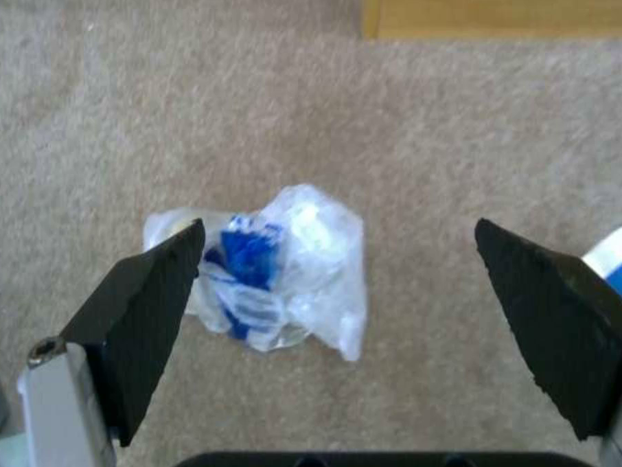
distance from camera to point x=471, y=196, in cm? 23.5 cm
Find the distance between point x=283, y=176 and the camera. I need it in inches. 9.8 in
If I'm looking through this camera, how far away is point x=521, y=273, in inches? 3.9 in
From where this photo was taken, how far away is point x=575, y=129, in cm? 25.1 cm
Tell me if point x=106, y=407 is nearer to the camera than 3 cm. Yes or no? no
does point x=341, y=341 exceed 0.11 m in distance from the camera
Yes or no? yes
